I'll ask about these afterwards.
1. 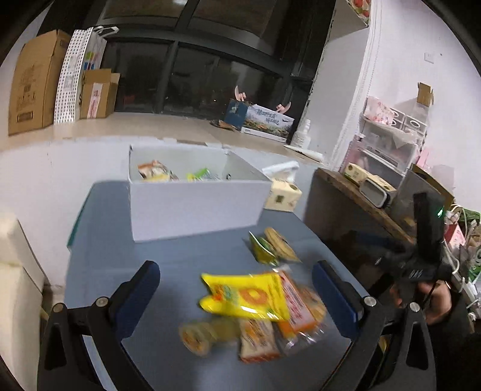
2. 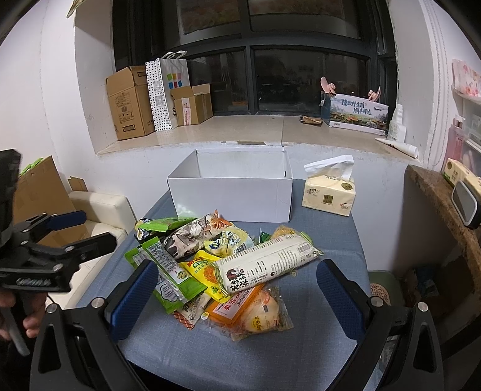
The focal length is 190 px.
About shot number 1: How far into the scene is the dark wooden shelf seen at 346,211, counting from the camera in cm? 118.0cm.
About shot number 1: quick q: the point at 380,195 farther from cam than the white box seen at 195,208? Yes.
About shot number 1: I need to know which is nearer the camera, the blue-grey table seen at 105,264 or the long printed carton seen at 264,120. The blue-grey table.
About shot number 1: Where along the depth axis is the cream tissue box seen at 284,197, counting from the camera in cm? 51.8cm.
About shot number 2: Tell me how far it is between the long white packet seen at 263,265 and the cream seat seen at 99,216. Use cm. 105.8cm.
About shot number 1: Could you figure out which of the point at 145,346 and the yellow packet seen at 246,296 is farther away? The yellow packet seen at 246,296.
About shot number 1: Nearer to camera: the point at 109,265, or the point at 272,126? The point at 109,265.
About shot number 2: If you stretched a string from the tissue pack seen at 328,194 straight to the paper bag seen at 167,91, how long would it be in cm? 88.2cm.
